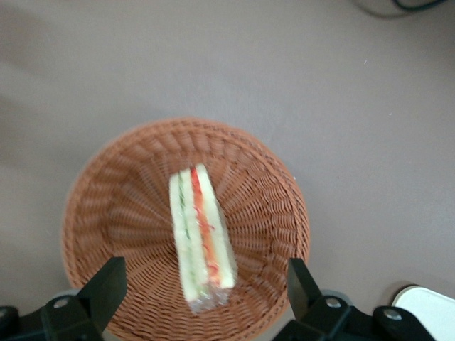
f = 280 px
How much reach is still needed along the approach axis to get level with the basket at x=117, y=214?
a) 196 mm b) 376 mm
a
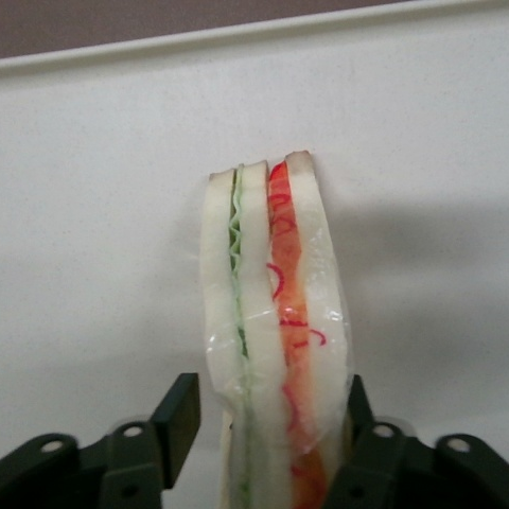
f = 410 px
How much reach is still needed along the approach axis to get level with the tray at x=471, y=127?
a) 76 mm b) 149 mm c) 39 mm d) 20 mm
c
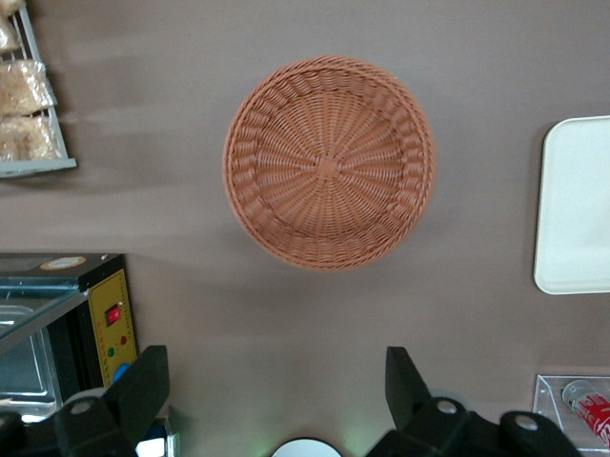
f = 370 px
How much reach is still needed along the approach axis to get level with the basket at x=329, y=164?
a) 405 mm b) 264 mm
a
